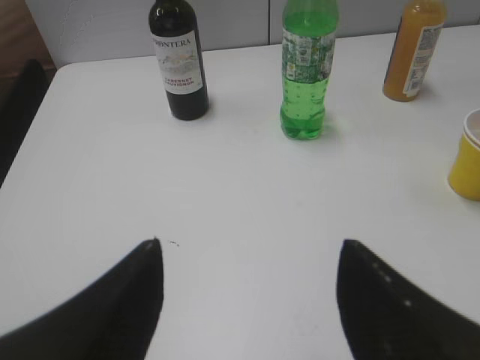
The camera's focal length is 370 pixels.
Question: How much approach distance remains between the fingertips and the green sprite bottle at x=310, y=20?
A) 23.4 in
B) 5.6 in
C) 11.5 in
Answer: C

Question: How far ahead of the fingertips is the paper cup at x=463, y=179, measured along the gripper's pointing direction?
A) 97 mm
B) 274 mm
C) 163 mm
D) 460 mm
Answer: B

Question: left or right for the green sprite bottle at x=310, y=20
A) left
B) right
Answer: B

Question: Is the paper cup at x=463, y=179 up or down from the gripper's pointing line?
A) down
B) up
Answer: A

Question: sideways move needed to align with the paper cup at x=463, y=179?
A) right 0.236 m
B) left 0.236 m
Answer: A

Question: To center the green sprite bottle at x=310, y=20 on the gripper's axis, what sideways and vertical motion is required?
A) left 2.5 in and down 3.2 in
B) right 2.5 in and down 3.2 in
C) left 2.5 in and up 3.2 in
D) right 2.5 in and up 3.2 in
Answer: D

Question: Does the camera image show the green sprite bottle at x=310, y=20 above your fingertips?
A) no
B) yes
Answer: B

